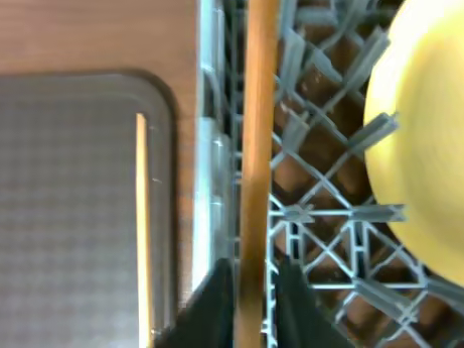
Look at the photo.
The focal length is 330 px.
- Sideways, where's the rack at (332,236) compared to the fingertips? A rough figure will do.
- 7 cm to the right.
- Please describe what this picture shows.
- The picture shows a close view of a slender wooden stick held over the edge of a metal wire rack, with a rounded yellow object on the right, a dark grey tray-like object with another thin light-coloured stick on the left, and dark gripper tips at the bottom.
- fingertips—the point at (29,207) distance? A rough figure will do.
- 26 cm.
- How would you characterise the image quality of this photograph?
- The image is noticeably blurry, with little fine detail visible.
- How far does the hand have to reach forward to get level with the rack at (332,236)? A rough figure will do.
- 14 cm.
